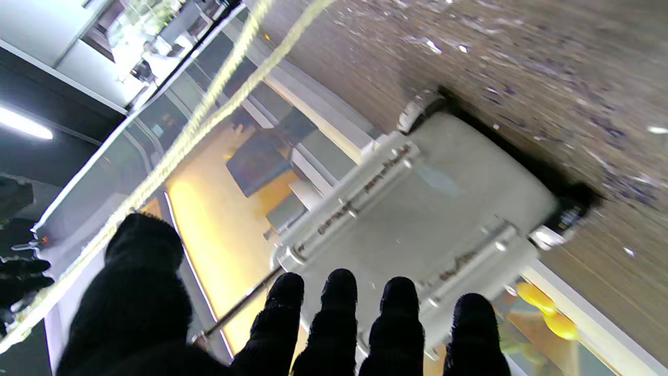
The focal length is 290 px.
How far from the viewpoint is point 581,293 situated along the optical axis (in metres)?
0.366

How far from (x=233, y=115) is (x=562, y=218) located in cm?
81.8

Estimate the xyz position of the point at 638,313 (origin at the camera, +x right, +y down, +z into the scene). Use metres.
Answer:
(0.324, 0.114, 0.286)

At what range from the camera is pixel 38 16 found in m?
2.756

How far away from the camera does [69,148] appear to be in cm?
322.7

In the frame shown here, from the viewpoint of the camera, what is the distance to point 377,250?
0.289 metres

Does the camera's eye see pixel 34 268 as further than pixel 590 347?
No

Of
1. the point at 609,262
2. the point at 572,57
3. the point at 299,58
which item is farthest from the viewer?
the point at 299,58

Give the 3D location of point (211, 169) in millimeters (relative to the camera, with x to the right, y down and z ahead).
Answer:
(-316, -92, 797)

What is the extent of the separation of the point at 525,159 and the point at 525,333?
0.969 feet

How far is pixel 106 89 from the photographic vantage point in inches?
139.42

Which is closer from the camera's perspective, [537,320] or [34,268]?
[34,268]

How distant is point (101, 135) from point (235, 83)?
3.759 meters

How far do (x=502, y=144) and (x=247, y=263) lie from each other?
1.735ft

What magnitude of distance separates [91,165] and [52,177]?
277.4cm

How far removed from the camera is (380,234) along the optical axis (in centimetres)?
29.2

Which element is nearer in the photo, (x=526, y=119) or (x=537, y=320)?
(x=526, y=119)

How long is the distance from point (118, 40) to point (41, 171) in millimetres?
1604

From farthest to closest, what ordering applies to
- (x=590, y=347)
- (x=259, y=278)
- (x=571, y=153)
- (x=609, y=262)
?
(x=259, y=278) → (x=590, y=347) → (x=609, y=262) → (x=571, y=153)

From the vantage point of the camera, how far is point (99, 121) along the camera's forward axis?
11.778ft

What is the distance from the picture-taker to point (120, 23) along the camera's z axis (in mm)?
3171

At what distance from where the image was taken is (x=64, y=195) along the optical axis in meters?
1.059

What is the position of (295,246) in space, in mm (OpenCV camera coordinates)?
(-31, 48, 312)
